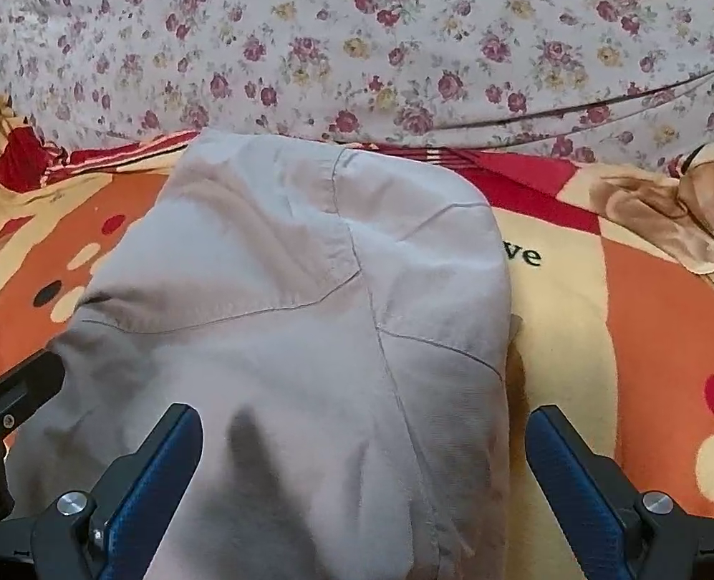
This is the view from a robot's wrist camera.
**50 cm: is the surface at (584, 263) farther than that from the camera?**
no

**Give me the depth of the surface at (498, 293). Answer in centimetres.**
16.3 cm

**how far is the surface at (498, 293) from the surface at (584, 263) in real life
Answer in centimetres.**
16.1 cm

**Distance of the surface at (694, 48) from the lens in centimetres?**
30.9 cm

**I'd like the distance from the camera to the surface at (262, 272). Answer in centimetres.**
19.6 cm

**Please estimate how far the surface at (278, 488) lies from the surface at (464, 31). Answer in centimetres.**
42.6 cm

